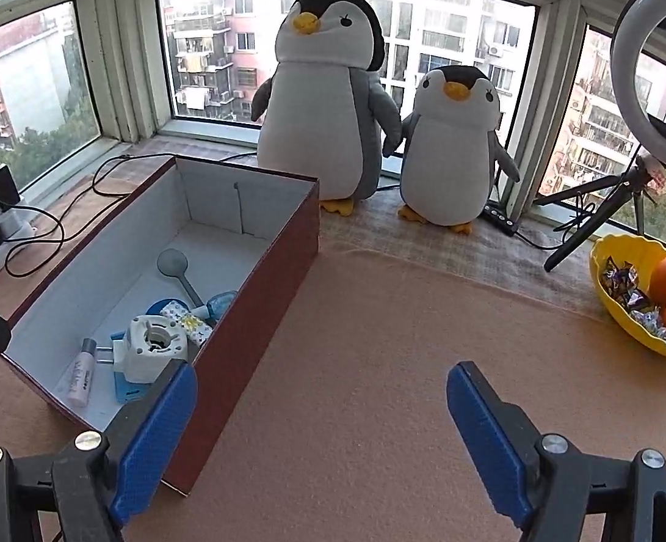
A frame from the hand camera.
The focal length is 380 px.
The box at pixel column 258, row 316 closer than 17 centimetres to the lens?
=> no
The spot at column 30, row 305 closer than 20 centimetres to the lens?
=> no
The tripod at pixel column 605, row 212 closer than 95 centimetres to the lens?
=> yes
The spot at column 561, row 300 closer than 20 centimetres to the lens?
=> no
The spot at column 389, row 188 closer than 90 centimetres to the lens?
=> yes
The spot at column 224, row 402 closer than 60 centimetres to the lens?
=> yes
